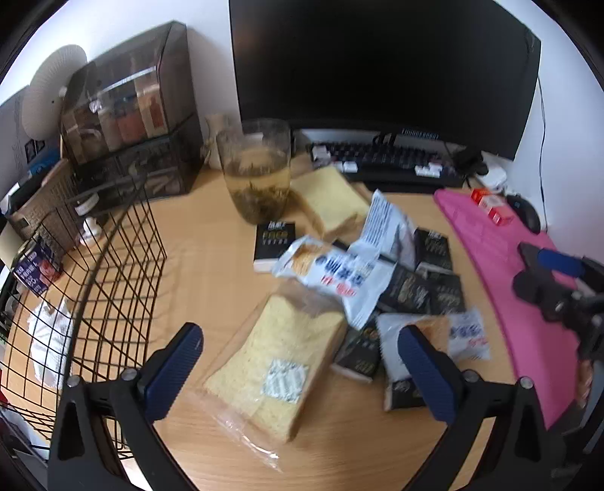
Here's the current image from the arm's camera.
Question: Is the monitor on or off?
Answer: The monitor's screen is dark, so it appears to be off.

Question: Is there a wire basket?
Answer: Yes, on the left.

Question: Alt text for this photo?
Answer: Robot grippers over a wooden desk scattered with wrapped snacks, small black packets and a glass mug, with a monitor and keyboard behind.

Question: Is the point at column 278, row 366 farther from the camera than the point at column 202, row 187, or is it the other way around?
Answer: The point at column 202, row 187

